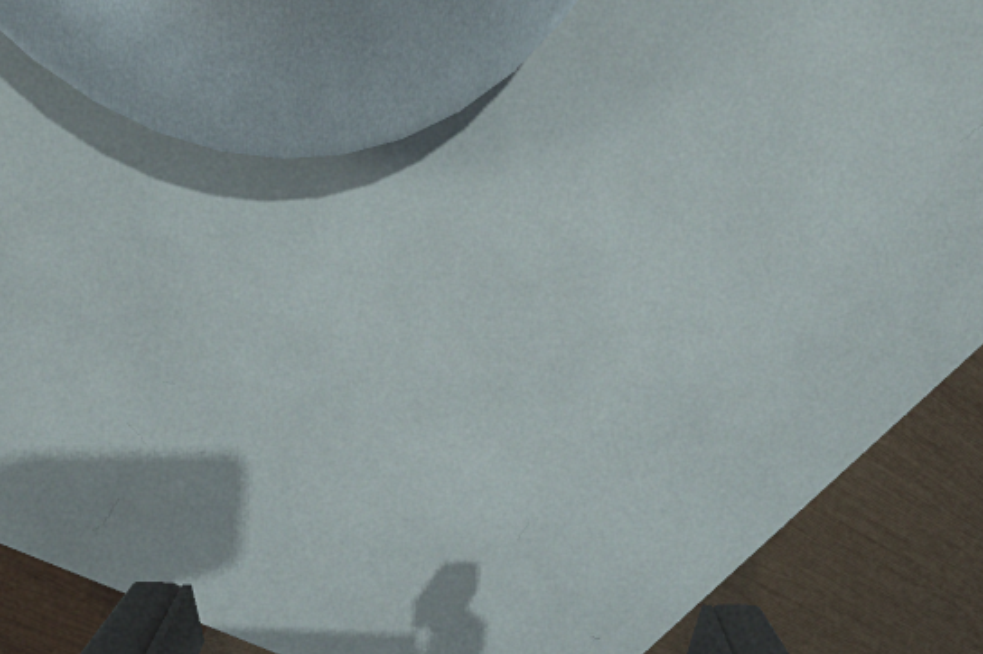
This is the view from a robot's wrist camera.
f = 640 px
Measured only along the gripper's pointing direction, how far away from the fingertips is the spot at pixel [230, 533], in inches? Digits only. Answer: 3.8
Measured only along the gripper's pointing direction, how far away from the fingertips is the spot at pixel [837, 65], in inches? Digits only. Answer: 3.9
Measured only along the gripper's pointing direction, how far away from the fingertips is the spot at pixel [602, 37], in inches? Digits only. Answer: 3.9
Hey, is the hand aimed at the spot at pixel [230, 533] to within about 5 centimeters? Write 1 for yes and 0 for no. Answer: 0
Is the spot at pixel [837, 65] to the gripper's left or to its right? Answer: right
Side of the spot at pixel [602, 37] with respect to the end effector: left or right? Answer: right
